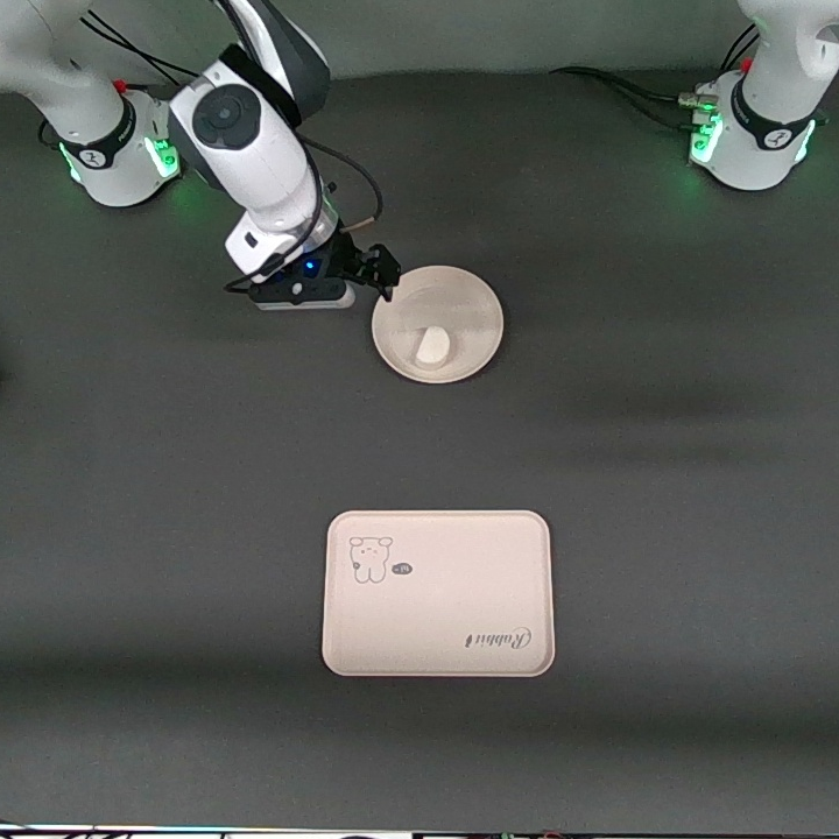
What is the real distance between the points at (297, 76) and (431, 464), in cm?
54.1
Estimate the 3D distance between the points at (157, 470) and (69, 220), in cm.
48.0
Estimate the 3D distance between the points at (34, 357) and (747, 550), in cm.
108.4
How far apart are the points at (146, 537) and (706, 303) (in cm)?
89.6
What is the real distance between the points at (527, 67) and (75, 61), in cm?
73.2
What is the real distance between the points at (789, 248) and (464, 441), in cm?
59.9
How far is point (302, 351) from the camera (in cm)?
116.4
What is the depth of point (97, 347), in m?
1.180
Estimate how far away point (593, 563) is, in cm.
103.2
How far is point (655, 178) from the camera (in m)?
1.244
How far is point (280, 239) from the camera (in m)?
0.808
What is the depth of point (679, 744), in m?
0.948
